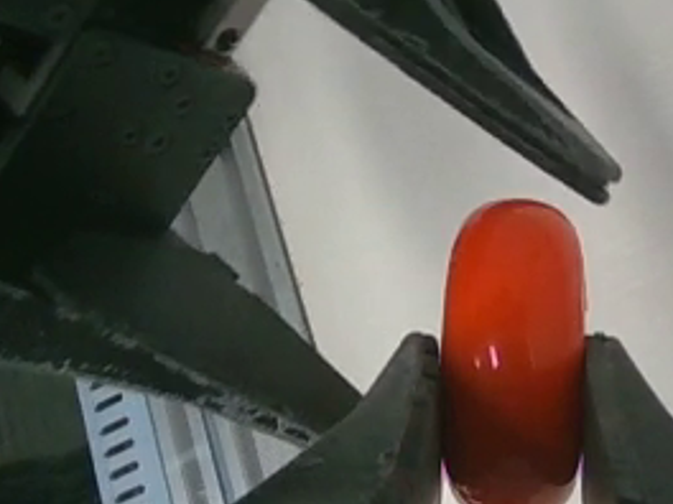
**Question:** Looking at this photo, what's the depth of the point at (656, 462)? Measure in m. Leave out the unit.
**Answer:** 0.091

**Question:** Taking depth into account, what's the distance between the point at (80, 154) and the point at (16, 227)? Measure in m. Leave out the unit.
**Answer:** 0.022

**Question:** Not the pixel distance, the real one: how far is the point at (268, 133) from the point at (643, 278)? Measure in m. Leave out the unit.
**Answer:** 0.195

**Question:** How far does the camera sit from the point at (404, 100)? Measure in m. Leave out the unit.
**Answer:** 0.450

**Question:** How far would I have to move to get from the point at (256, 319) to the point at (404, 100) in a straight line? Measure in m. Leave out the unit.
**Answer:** 0.254

